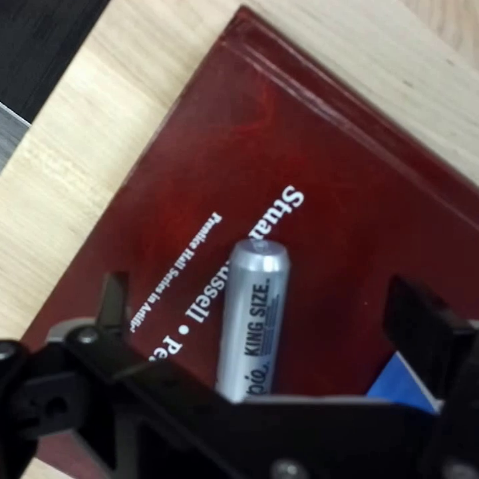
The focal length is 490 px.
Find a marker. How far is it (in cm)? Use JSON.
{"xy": [254, 319], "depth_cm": 16.6}
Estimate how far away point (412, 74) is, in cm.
19.0
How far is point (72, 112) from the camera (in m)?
0.203
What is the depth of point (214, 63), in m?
0.158
